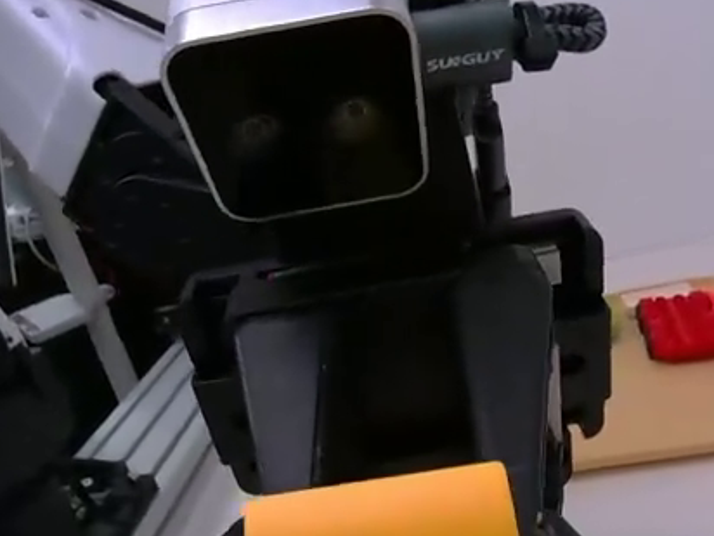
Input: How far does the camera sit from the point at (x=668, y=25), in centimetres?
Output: 69.7
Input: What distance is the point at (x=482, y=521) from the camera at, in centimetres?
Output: 7.6
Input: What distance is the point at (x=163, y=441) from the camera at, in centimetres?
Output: 59.5
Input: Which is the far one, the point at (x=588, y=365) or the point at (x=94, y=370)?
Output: point at (x=94, y=370)
